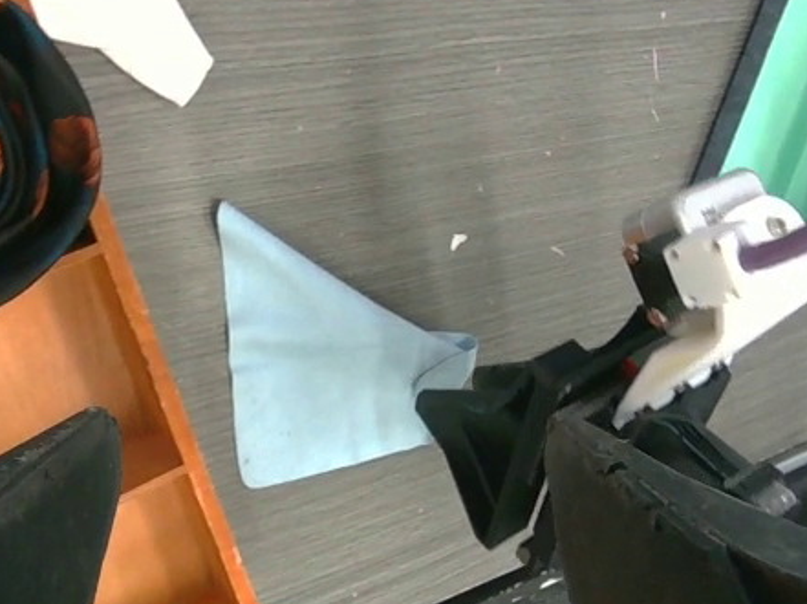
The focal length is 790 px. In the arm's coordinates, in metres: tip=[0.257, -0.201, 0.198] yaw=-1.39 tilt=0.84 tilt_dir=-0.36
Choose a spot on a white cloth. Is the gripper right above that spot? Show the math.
White cloth: at (103, 2)
Spot straight below the gripper: (137, 321)
Offset right in the image ≈ 0.002 m
Offset up in the image ≈ 0.107 m
Image right, in the arm's axes = (cos(yaw), sin(yaw)) = (cos(-1.39), sin(-1.39)) = (0.180, -0.984)
Image up, in the arm's axes = (-sin(yaw), cos(yaw)) = (0.984, 0.180)
Move = offset right * image right + offset up * image up = 0.002 * (0.180, -0.984) + 0.107 * (0.984, 0.180) = (0.106, 0.017) m
Goal = tip + move = (0.257, -0.201) + (0.106, 0.017) = (0.363, -0.184) m
Distance to move = sqrt(0.106^2 + 0.017^2) = 0.107 m
Lined up (within 0.02 m)? 0.107 >= 0.02, so no
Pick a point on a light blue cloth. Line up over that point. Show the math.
Light blue cloth: at (335, 361)
Spot straight below the gripper: (137, 321)
Offset right in the image ≈ 0.102 m
Offset up in the image ≈ -0.034 m
Image right, in the arm's axes = (cos(yaw), sin(yaw)) = (cos(-1.39), sin(-1.39)) = (0.180, -0.984)
Image up, in the arm's axes = (-sin(yaw), cos(yaw)) = (0.984, 0.180)
Move = offset right * image right + offset up * image up = 0.102 * (0.180, -0.984) + (-0.034) * (0.984, 0.180) = (-0.015, -0.106) m
Goal = tip + move = (0.257, -0.201) + (-0.015, -0.106) = (0.242, -0.307) m
Distance to move = sqrt((-0.015)^2 + (-0.106)^2) = 0.107 m
Lined up before moving (within 0.02 m)? 0.107 >= 0.02, so no
